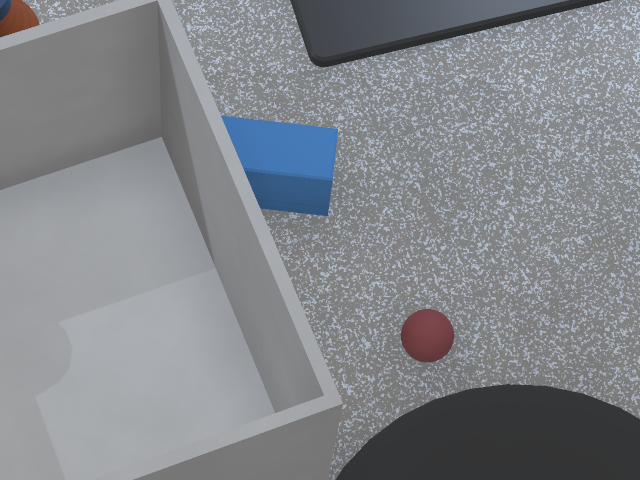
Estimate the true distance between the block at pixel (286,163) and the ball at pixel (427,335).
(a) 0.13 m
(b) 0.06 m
(a)
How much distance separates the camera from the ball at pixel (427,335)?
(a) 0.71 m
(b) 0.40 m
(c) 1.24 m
(c)
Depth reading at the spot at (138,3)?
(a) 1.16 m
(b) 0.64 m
(a)
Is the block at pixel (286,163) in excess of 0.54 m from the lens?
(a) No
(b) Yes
(b)
